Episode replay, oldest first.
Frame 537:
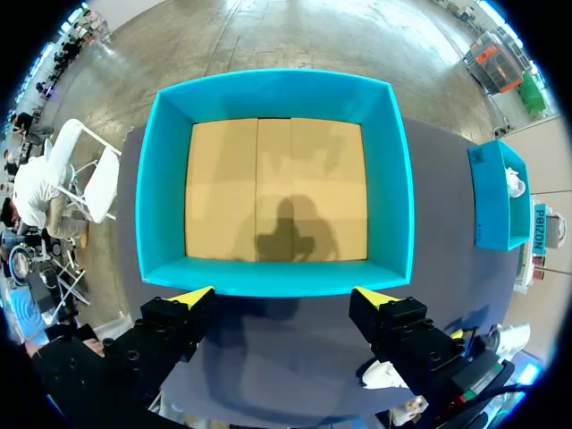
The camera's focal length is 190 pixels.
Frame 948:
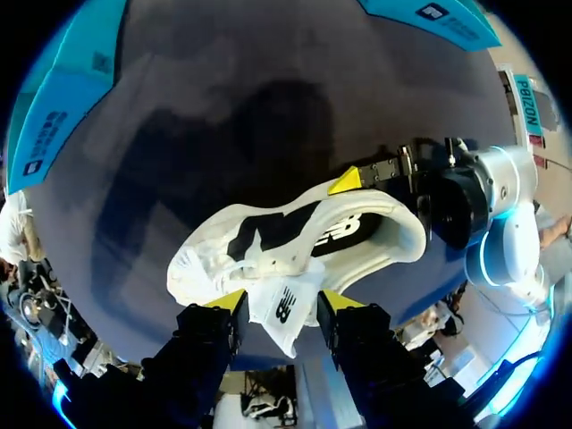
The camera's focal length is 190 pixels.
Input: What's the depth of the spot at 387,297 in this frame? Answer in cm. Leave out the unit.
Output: 30.2
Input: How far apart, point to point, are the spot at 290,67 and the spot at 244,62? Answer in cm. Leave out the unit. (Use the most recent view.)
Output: 5.6
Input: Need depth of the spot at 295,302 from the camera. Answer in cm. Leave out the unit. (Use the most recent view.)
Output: 11.2
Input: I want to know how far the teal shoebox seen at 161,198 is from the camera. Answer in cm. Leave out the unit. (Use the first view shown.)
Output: 26.1
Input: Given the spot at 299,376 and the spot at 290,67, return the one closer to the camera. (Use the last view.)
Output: spot at 290,67
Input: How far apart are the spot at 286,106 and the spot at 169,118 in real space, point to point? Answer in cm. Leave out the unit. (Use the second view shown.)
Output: 14.4
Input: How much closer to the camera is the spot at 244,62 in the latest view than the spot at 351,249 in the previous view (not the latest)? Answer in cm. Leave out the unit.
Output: 17.6
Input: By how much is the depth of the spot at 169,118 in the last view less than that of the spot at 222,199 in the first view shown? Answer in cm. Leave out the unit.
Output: 16.1
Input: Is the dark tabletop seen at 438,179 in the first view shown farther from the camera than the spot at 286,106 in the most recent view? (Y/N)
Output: Y
